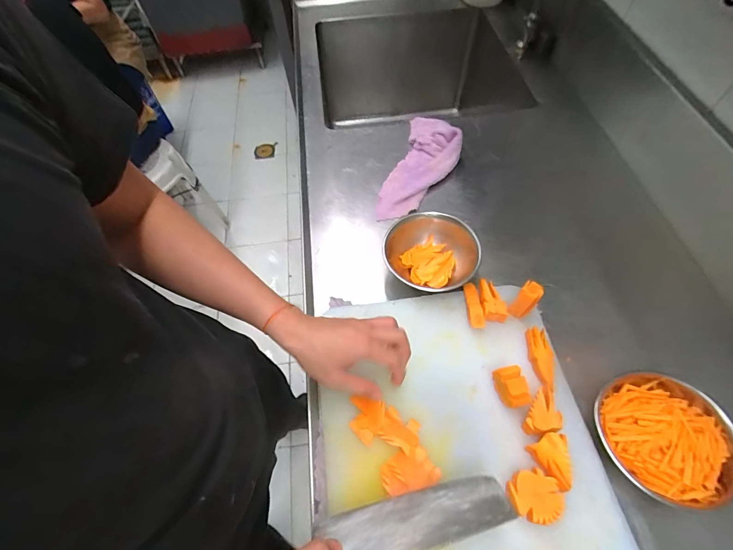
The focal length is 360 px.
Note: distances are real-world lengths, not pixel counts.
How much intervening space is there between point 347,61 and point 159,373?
1266 mm

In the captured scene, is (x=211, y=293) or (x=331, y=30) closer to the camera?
(x=211, y=293)

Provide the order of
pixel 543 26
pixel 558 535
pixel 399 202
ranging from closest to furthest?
pixel 558 535 < pixel 399 202 < pixel 543 26

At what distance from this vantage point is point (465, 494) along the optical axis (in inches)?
15.34

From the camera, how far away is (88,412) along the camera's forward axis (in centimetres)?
21.9

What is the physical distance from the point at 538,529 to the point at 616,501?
108 millimetres

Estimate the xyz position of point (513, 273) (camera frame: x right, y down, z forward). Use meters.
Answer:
(0.259, -0.002, 0.639)

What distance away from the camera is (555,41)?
926 millimetres

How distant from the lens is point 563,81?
935 mm

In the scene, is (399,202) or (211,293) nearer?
(211,293)

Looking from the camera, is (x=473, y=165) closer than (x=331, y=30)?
Yes

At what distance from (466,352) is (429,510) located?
21.7 centimetres

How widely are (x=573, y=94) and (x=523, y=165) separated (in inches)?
14.30

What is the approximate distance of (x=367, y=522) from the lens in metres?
0.387

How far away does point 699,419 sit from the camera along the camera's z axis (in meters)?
0.440

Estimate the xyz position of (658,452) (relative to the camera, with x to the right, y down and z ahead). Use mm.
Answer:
(340, 206, 423)

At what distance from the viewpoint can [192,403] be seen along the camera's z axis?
1.031ft

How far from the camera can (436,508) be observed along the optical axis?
0.385m

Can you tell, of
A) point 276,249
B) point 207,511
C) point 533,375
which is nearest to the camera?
point 207,511

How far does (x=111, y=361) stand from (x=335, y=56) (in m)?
1.301

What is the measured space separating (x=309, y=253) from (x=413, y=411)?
33.1 centimetres

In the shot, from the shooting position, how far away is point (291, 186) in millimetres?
1999

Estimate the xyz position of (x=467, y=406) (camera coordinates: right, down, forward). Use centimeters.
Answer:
(14.0, 18.2, 50.3)
